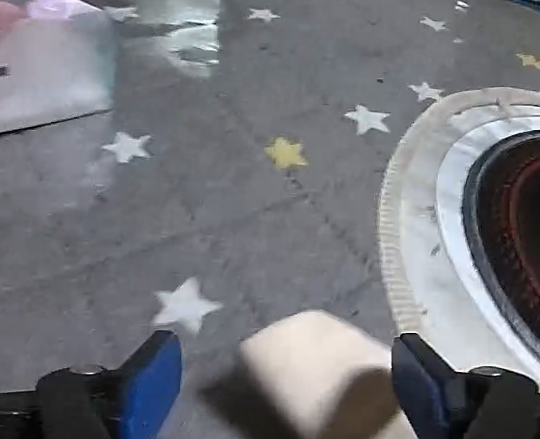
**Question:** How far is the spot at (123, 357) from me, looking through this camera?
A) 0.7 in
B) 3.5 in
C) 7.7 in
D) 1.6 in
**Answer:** C)

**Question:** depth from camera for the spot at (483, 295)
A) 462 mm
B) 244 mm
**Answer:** B)

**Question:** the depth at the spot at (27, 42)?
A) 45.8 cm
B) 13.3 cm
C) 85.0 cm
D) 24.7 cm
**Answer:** D)

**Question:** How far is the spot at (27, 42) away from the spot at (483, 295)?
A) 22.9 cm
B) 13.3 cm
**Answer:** A)

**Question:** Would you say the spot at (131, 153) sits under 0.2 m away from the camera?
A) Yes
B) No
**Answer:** B)

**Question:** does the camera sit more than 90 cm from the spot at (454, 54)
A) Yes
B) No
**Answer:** B)

